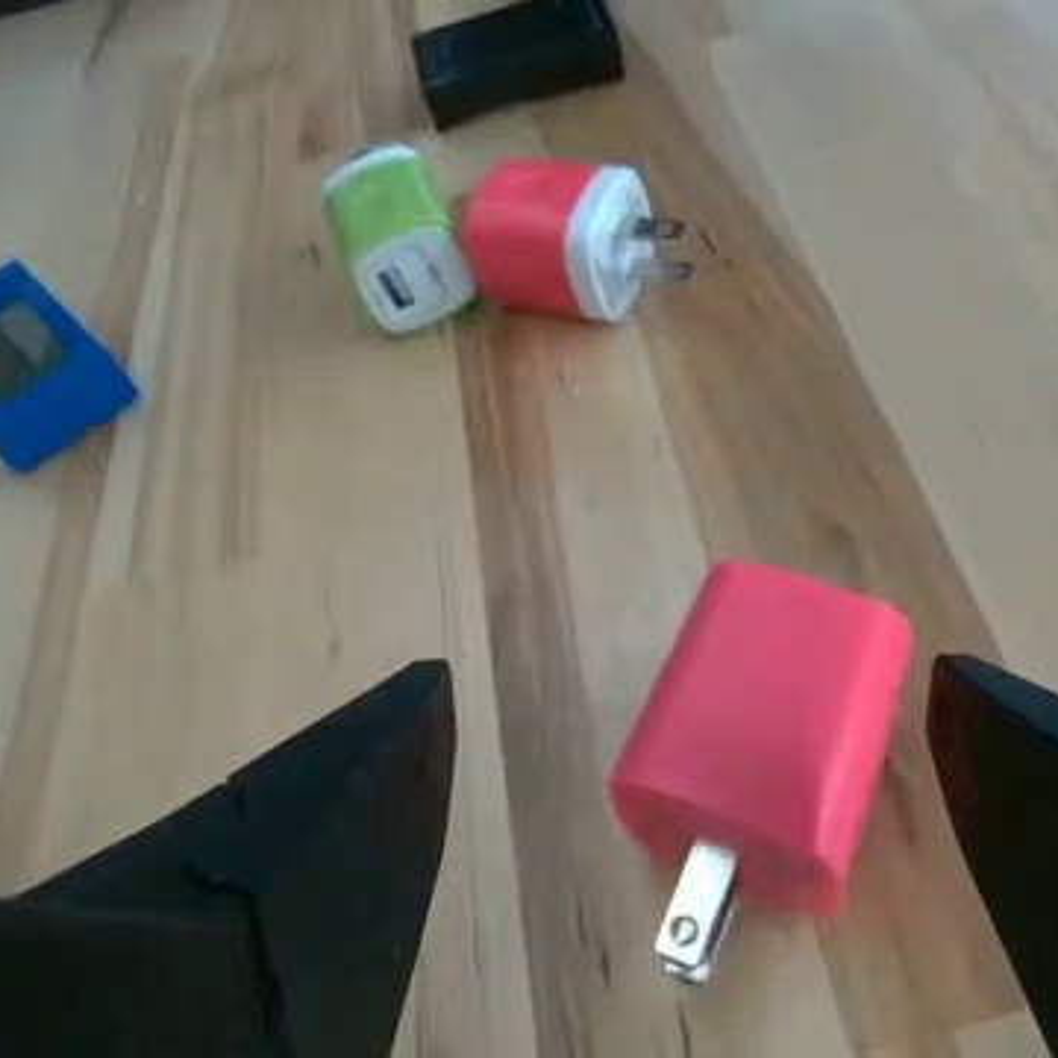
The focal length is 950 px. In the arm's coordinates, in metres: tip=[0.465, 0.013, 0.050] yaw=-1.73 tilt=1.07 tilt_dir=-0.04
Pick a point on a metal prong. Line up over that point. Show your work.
Metal prong: at (697, 921)
Spot straight below the gripper: (732, 761)
Offset right in the picture ≈ -0.008 m
Offset up in the picture ≈ -0.015 m
Picture right, in the arm's axes = (cos(yaw), sin(yaw)) = (cos(-1.73), sin(-1.73)) = (-0.159, -0.987)
Picture up, in the arm's axes = (-sin(yaw), cos(yaw)) = (0.987, -0.159)
Move = offset right × picture right + offset up × picture up = -0.008 × (-0.159, -0.987) + (-0.015) × (0.987, -0.159) = (-0.014, 0.010) m
New position = tip + move = (0.465, 0.013) + (-0.014, 0.010) = (0.451, 0.023) m
Distance to move = √((-0.014)² + 0.010²) = 0.017 m
Lined up to begin with (within 0.02 m)? 0.017 < 0.02, so yes
